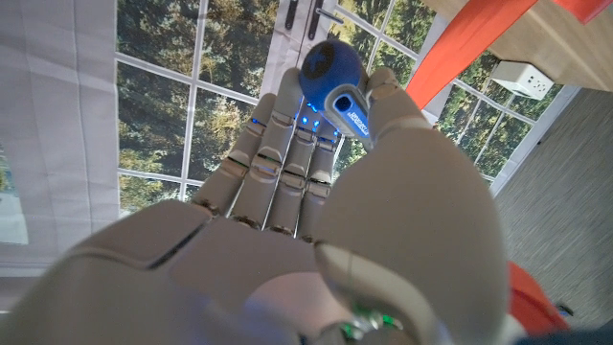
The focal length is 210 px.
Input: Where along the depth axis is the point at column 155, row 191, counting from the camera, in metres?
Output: About 0.466 m from the camera.
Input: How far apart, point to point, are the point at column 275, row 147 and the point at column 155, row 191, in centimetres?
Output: ~47.5 cm
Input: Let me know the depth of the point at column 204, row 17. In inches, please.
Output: I'd say 14.1 in.
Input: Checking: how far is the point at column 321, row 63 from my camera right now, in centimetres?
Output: I'd say 10.6 cm.
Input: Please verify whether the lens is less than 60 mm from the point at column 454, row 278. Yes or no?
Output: yes
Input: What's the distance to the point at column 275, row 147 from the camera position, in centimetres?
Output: It's about 11.7 cm away.
